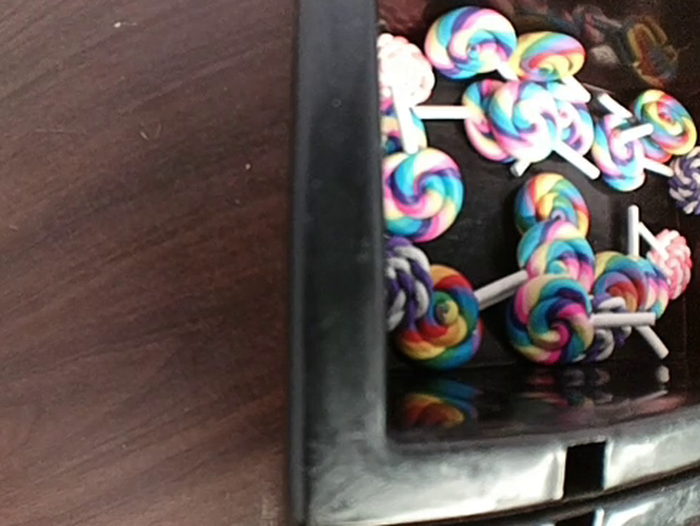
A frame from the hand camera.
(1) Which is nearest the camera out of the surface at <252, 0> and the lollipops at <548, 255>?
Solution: lollipops at <548, 255>
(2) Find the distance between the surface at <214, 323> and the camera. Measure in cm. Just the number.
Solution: 17.6
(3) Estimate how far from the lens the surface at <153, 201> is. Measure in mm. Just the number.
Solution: 175
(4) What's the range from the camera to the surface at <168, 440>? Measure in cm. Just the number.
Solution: 17.1
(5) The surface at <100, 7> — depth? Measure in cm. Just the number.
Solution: 17.6
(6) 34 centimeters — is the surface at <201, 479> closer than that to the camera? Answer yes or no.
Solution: yes
